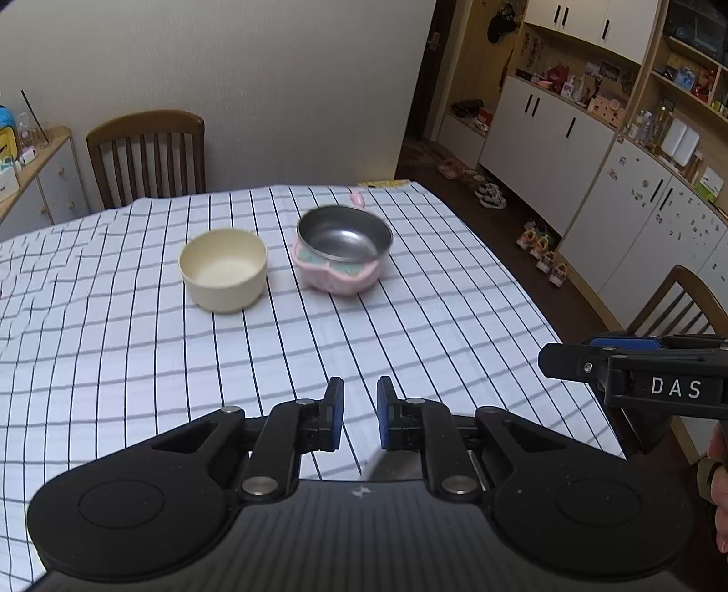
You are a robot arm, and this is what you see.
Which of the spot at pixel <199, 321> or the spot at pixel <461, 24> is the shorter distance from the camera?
the spot at pixel <199, 321>
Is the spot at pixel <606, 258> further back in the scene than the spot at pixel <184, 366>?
yes
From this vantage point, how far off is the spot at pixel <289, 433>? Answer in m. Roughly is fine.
around 0.08 metres
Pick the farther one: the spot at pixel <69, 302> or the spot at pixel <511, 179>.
the spot at pixel <511, 179>
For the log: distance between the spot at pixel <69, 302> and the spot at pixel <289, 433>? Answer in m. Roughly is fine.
around 0.48 metres
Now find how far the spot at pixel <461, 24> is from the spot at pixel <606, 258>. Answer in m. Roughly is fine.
around 2.20 metres
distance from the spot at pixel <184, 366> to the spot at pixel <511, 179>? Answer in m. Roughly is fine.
around 2.44 metres
